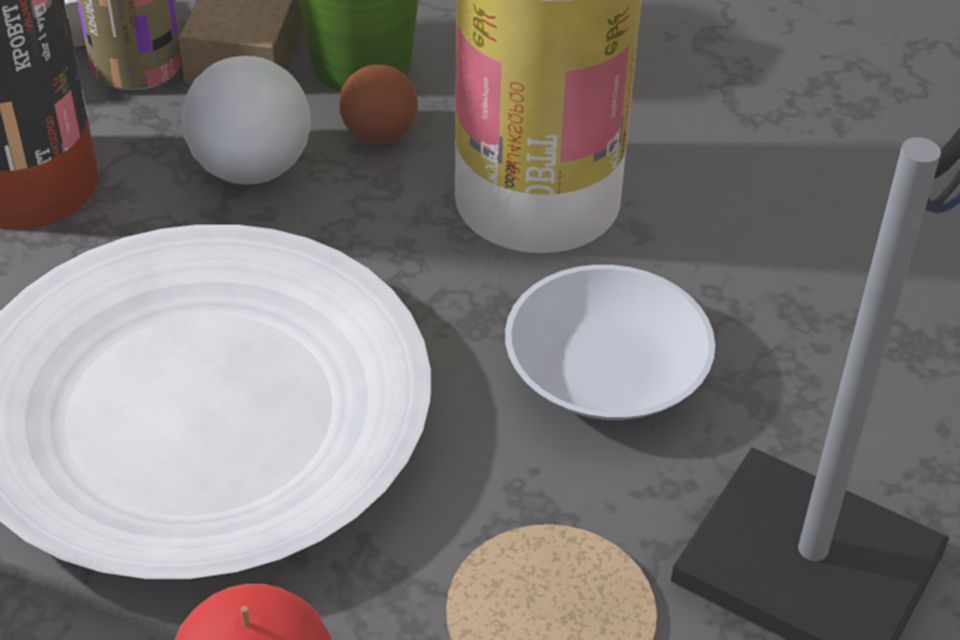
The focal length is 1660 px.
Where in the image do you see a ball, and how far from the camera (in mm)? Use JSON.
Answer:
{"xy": [378, 104], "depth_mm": 876}

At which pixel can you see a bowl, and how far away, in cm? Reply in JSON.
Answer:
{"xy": [609, 341], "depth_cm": 80.1}

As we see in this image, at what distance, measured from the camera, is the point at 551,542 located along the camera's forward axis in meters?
0.717

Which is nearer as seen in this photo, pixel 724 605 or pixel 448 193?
pixel 724 605

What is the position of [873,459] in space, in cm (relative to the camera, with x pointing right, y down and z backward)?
(18.0, 6.4, -75.8)

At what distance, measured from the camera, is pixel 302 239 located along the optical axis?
82.2 centimetres

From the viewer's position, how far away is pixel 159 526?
2.348 feet

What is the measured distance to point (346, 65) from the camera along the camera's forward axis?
0.921 meters

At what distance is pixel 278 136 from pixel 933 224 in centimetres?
34.5

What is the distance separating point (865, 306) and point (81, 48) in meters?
0.544

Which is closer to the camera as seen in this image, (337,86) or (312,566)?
(312,566)

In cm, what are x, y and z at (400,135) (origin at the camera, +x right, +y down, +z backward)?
(-4.3, -10.0, -89.3)

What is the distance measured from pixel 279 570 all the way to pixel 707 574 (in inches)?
7.16

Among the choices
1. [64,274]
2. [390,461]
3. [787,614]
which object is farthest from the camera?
[64,274]

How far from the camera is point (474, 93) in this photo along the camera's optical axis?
79.7cm

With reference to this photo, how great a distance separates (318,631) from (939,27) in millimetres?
573

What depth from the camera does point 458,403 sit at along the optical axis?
777 millimetres

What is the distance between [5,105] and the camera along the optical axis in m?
0.798

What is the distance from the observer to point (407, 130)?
0.895 metres
